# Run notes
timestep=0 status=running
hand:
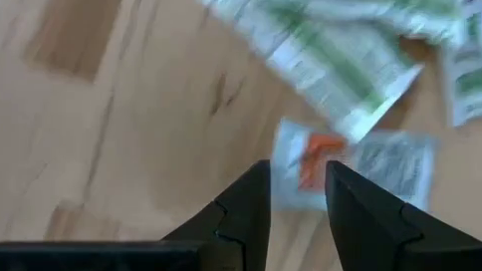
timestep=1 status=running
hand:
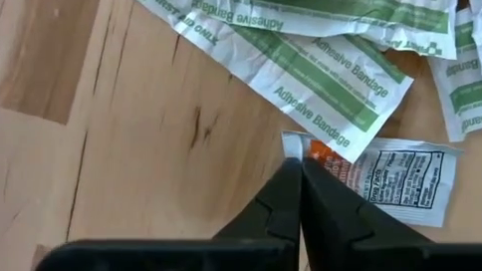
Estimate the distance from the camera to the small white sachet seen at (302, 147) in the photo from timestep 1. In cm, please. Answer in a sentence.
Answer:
From where the picture was taken, the small white sachet seen at (302, 147) in the photo from timestep 1 is about 8.8 cm away.
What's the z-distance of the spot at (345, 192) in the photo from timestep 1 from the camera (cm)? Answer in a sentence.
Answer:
The spot at (345, 192) in the photo from timestep 1 appears at a camera distance of 7.8 cm.
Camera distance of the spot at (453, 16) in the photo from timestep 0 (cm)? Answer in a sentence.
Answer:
The depth of the spot at (453, 16) in the photo from timestep 0 is 10.1 cm.
